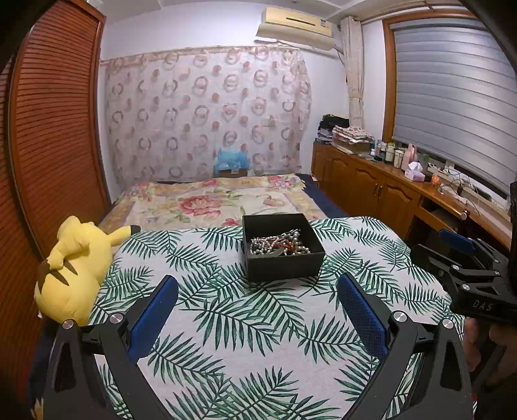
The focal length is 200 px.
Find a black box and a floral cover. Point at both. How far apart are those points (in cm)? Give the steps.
Black box: pixel (262, 267), depth ≈ 30.7 cm
Floral cover: pixel (216, 202), depth ≈ 122.0 cm
Offset in the image plane ≈ 32.9 cm
Depth offset = 122.0 - 30.7 = 91.3 cm
Straight-line distance = sqrt(offset in the image plane^2 + depth offset^2) = sqrt(32.9^2 + 91.3^2) = 97.0 cm
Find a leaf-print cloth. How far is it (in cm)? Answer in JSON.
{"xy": [239, 349], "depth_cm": 22.0}
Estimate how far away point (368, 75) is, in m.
1.50
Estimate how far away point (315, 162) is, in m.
2.27
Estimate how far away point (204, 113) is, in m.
1.81
